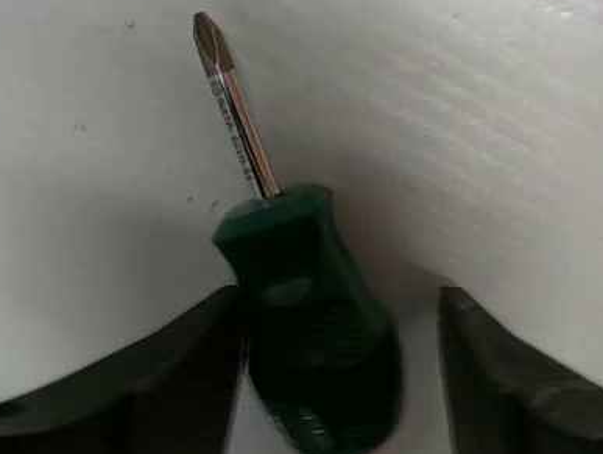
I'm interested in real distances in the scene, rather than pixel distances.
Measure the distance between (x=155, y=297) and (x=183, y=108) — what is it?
0.157 ft

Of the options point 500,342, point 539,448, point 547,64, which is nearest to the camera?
point 539,448

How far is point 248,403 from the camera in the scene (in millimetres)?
165

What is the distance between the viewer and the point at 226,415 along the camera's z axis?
0.137 m

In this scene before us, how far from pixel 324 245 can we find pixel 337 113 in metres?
0.028

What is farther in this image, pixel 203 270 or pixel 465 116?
pixel 203 270

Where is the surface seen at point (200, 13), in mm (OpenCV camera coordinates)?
(-20, -43, 126)

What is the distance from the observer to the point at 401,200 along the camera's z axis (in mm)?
138

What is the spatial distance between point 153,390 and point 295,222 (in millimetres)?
47

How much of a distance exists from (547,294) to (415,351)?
0.036m

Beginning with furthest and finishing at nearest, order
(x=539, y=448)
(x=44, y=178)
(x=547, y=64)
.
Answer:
(x=44, y=178) → (x=547, y=64) → (x=539, y=448)

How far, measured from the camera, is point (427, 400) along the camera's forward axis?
0.522 feet

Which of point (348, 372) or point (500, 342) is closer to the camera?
point (500, 342)

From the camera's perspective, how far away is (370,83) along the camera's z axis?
128 mm

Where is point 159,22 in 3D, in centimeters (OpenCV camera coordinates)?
(-2.8, -4.1, 12.7)

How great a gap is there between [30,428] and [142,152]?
83mm

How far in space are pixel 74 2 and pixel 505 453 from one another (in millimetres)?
115

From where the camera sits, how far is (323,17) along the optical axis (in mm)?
124

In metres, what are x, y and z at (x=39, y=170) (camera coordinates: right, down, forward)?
(-0.058, -0.013, 0.143)

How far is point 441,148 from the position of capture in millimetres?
132

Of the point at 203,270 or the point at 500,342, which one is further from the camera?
the point at 203,270

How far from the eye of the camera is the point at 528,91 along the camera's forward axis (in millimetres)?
125

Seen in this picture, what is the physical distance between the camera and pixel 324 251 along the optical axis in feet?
0.424
